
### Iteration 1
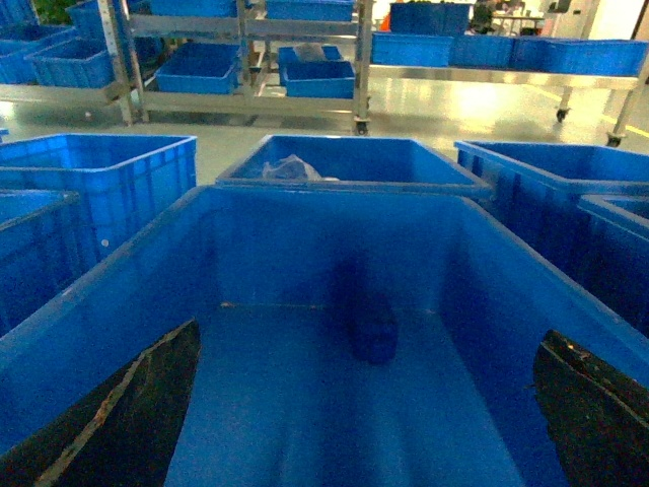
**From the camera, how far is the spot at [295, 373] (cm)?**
The spot at [295, 373] sits about 42.0 centimetres away.

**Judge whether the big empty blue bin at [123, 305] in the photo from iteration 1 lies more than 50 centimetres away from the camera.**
No

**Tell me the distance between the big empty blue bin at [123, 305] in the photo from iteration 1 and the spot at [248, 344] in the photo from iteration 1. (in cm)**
Around 19.6 centimetres, point to point.


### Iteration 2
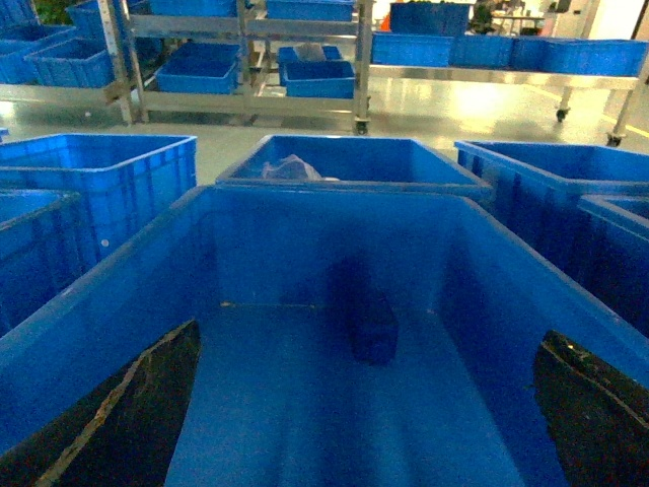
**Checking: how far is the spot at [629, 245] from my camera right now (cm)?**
Roughly 42.3 centimetres from the viewpoint.

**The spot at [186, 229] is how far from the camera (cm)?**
Close to 41.0 centimetres.

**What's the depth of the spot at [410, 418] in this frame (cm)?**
Approximately 36.9 centimetres.

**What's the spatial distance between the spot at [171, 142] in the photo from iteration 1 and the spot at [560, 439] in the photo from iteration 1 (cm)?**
Around 99.1 centimetres.

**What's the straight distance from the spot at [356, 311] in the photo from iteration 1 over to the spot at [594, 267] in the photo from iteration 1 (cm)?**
Just about 28.7 centimetres.

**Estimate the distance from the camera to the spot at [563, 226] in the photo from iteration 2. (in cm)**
The camera is 53.6 centimetres from the spot at [563, 226] in the photo from iteration 2.

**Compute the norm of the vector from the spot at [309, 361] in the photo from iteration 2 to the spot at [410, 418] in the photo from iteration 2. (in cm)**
Looks like 12.2 centimetres.

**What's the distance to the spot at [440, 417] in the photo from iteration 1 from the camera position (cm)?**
Somewhere near 37.0 centimetres.

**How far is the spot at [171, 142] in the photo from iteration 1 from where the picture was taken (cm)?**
93.7 centimetres from the camera.

